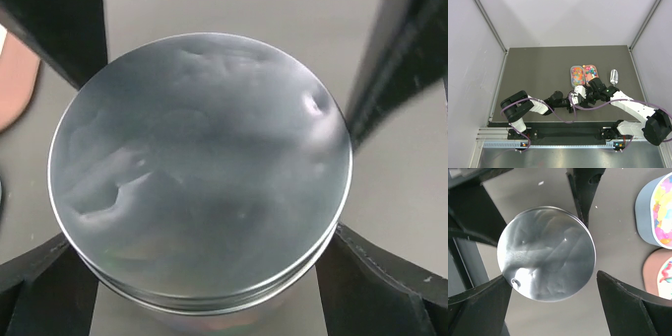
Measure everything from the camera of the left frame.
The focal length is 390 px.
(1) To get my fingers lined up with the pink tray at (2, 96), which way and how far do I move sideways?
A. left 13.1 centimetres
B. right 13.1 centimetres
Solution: A. left 13.1 centimetres
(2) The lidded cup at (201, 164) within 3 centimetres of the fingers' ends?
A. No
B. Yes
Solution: A. No
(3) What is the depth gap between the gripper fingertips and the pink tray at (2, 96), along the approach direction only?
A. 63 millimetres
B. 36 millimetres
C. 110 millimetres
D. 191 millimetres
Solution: C. 110 millimetres
